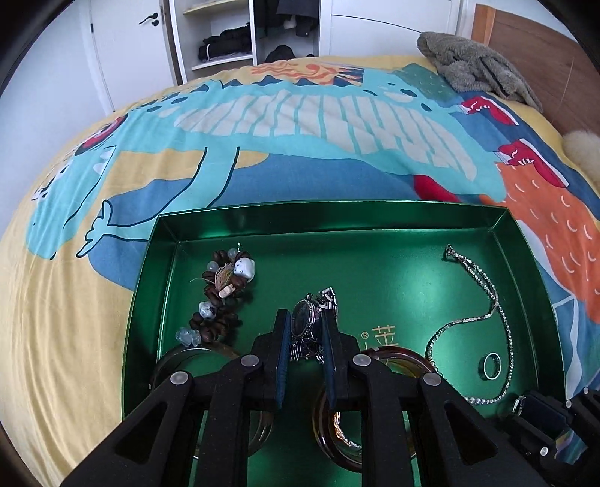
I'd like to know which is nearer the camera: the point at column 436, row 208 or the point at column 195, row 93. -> It's the point at column 436, row 208.
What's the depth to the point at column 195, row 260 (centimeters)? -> It's roughly 15.6 cm from the lens.
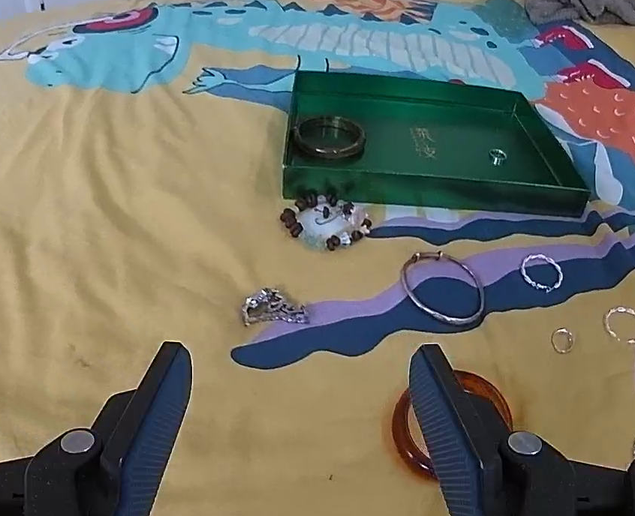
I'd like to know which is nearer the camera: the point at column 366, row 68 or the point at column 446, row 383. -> It's the point at column 446, row 383.
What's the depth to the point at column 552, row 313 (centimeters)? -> It's roughly 32.9 cm from the lens.
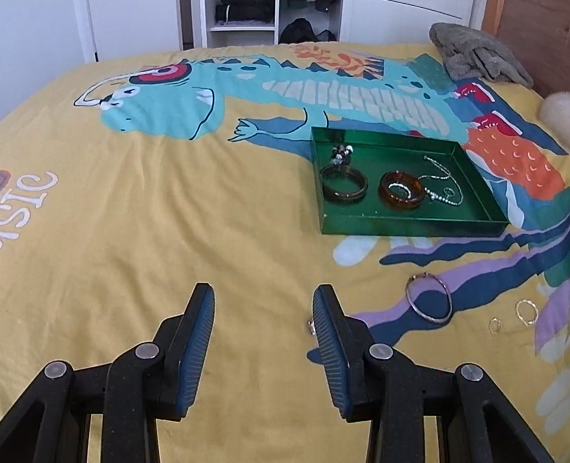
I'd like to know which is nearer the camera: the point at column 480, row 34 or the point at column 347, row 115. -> It's the point at column 347, row 115.
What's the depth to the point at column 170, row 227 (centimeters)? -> It's roughly 38.9 cm from the lens.
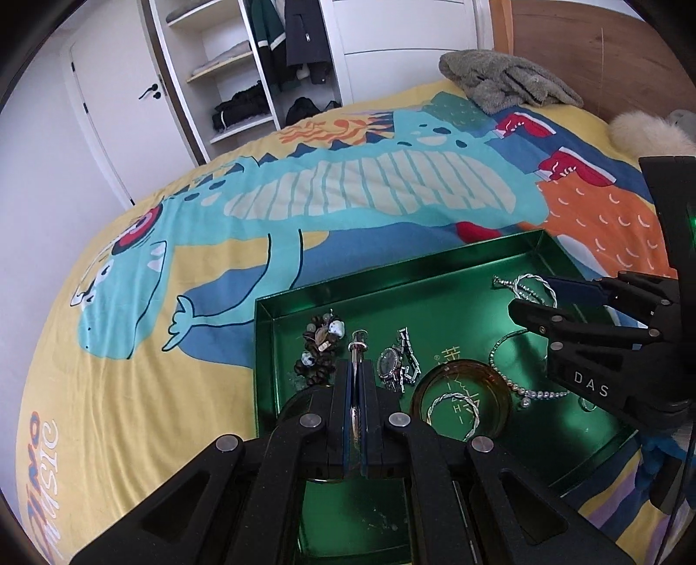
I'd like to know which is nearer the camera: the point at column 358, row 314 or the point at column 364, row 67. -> It's the point at column 358, row 314.
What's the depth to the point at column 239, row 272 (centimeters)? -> It's roughly 29.9 cm from the lens.
